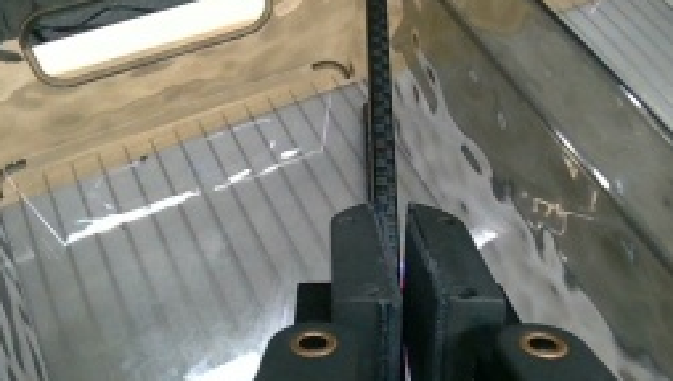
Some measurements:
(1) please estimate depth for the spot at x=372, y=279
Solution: approx. 8.3 cm
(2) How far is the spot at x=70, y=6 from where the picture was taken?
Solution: approx. 18.3 cm
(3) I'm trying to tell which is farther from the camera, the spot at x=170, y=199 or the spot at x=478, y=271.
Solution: the spot at x=170, y=199
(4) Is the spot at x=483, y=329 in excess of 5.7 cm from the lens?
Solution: yes
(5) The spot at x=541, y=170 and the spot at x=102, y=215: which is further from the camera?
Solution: the spot at x=102, y=215
